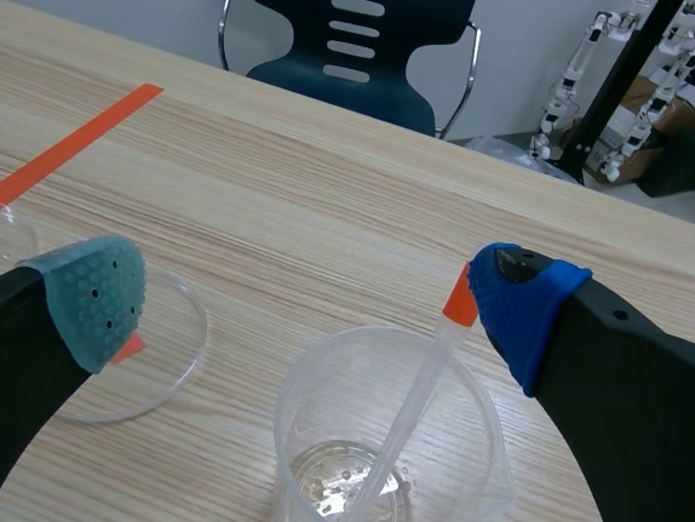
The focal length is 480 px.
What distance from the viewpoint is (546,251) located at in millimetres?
365

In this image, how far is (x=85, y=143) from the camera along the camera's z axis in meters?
0.360

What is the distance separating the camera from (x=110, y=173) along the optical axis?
0.344 m

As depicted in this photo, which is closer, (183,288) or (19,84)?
(183,288)

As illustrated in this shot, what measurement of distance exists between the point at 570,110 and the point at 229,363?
5.287 ft

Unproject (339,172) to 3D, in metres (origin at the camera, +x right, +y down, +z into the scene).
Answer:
(-0.006, -0.072, 0.387)

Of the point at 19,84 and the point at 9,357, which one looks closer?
the point at 9,357

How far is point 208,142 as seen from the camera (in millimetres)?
386

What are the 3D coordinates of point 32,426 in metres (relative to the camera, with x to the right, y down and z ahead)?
(-0.058, 0.030, 0.087)

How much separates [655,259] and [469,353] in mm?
205

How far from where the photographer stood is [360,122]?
0.441 meters

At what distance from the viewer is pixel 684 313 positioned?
1.129ft

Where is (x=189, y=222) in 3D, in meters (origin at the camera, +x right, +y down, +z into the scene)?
(-0.108, -0.027, 0.325)

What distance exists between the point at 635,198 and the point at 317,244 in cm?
175.1

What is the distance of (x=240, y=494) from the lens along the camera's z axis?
221 millimetres

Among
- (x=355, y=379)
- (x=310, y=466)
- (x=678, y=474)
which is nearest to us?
(x=678, y=474)

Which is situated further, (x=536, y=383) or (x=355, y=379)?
(x=355, y=379)

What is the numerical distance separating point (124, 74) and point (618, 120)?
1.748 m

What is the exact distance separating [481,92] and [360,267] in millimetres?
1386

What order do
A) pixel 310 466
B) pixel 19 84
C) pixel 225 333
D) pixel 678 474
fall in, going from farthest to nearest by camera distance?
pixel 19 84
pixel 225 333
pixel 310 466
pixel 678 474

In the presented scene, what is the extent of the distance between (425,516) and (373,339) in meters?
0.108

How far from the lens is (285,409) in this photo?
0.527 feet

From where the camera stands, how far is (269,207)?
0.348 meters
